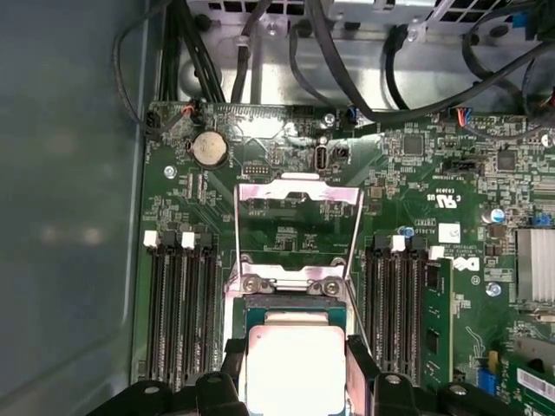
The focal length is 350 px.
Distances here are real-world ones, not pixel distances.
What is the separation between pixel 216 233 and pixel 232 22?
14.2cm

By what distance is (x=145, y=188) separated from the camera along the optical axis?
205 mm

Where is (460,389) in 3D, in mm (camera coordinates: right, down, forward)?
(55, 54, 102)

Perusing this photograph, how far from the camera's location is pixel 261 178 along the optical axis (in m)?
0.206

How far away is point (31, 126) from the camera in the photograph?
11.4 centimetres

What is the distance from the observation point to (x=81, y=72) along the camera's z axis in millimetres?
141

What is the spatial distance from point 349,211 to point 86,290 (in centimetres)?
14.3

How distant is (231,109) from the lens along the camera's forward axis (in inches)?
8.26

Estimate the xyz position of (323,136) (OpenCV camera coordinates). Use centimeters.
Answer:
(2.7, -4.3, 19.7)

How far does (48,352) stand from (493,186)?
0.242 meters

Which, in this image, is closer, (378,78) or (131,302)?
(131,302)

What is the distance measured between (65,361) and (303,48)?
0.218 meters

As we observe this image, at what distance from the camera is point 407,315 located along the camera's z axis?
197 millimetres

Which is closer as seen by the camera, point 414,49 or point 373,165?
point 373,165

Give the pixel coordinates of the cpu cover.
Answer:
(299, 190)

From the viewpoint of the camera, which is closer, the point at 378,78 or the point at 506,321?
the point at 506,321

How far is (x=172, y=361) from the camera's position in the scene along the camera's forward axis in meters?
0.195

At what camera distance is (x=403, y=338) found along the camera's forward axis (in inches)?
7.74
